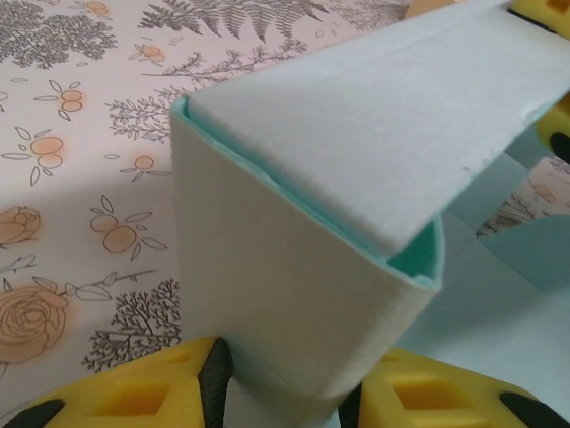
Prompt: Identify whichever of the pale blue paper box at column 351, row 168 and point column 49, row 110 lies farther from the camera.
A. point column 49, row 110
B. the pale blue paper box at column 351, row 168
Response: A

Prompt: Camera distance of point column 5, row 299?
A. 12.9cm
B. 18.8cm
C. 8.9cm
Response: A

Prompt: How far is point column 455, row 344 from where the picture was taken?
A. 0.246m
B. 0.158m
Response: B

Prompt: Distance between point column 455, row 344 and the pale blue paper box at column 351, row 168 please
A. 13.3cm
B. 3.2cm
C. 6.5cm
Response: A

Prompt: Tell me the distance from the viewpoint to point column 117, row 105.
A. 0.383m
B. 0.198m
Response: B

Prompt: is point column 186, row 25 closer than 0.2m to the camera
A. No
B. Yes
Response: A

